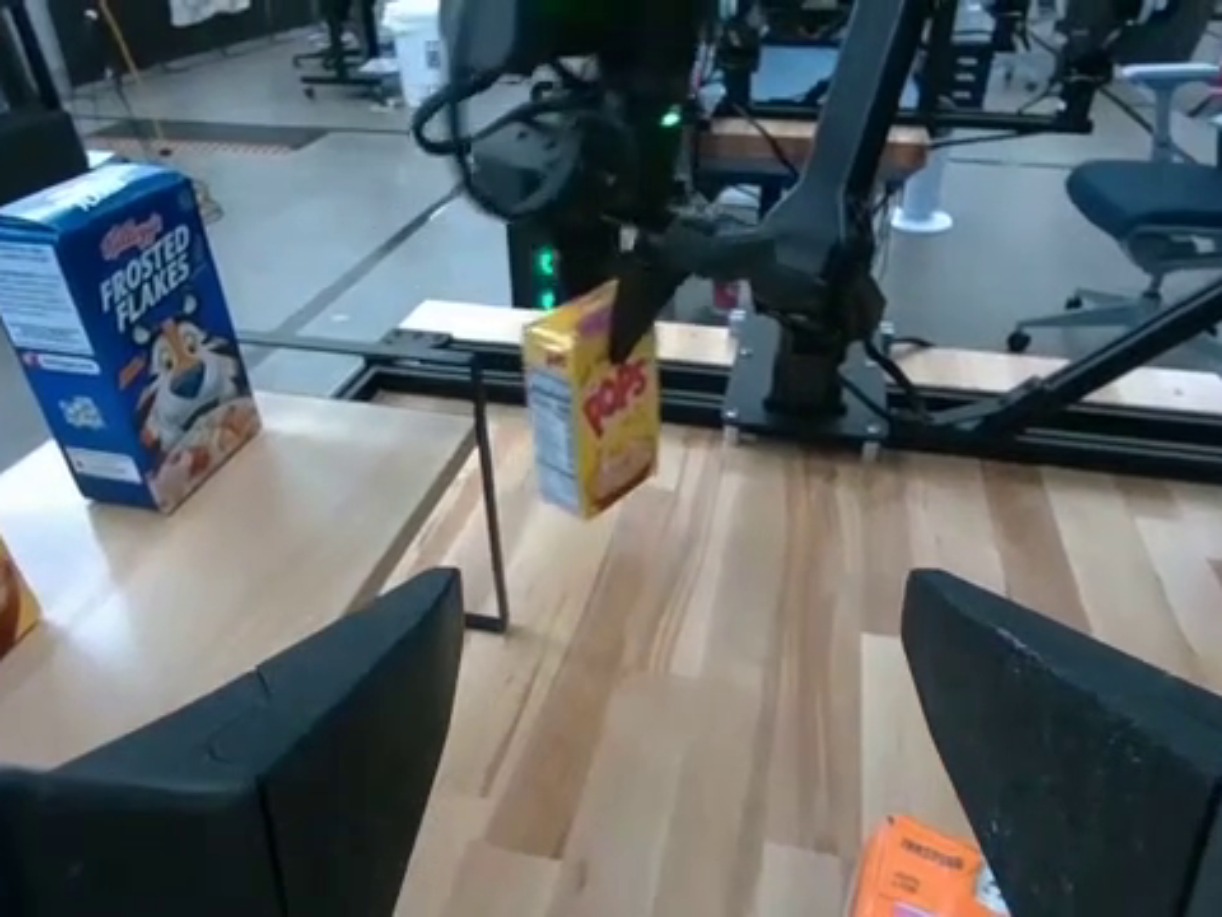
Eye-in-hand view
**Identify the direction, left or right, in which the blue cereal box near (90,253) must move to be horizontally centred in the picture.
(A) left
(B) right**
B

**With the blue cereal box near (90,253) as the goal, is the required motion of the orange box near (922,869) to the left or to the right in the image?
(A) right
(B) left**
B

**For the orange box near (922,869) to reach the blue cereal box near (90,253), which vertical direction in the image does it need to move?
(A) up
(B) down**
A

